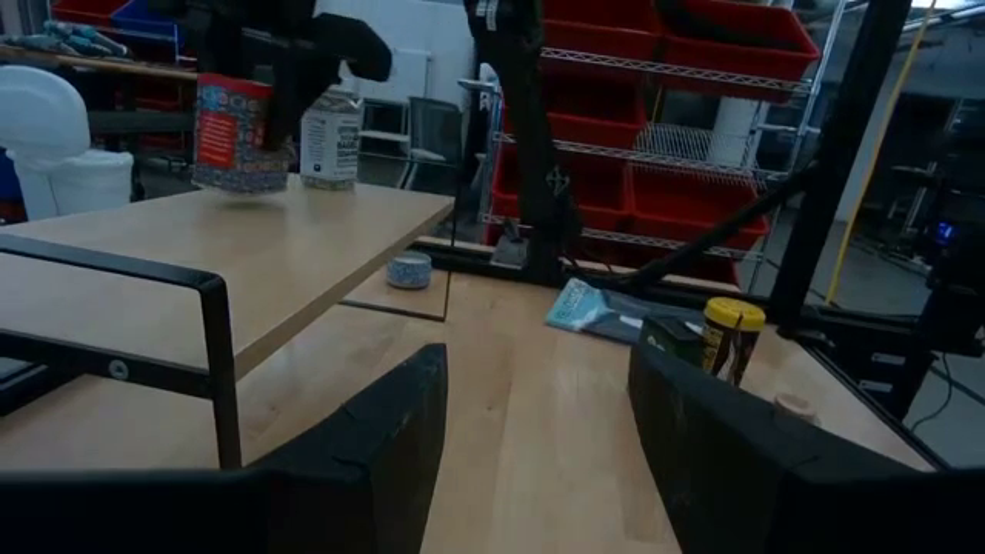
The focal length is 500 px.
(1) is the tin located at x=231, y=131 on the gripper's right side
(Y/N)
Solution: N
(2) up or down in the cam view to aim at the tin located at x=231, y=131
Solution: Up
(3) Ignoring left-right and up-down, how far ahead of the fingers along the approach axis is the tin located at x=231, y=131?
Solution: Approximately 0.269 m
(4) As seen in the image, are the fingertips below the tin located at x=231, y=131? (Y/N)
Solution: Y
